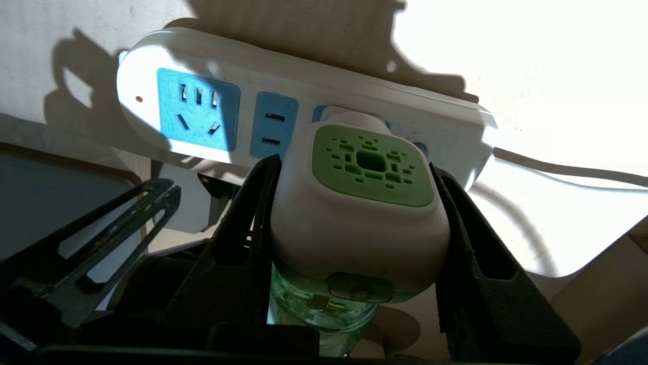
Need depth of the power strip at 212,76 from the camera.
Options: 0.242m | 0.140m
0.140m
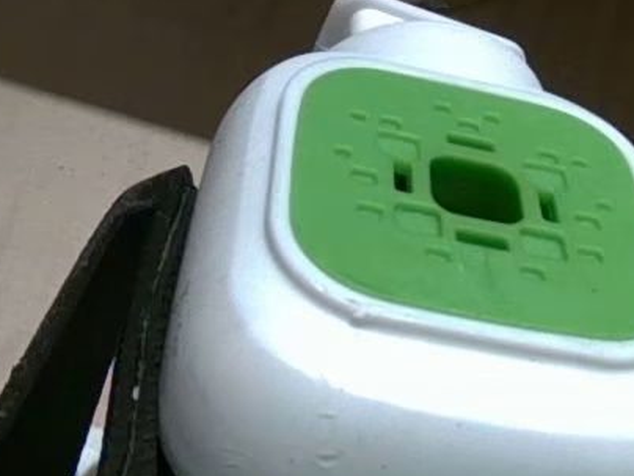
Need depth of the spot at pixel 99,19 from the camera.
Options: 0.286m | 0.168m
0.286m
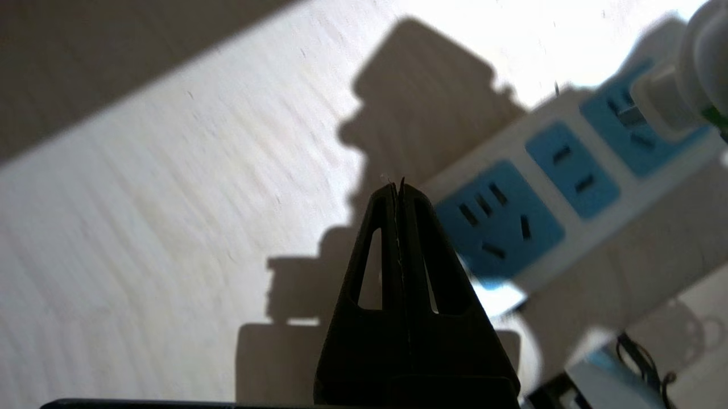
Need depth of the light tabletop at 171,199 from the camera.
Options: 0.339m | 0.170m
0.170m
